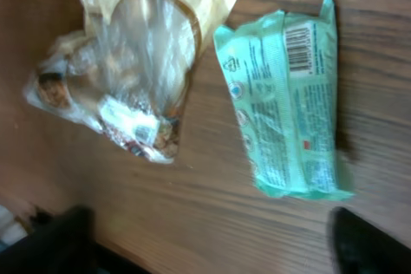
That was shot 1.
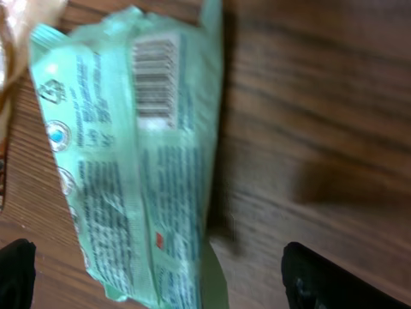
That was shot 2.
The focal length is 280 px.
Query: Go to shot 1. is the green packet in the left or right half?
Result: right
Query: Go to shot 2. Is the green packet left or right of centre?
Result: left
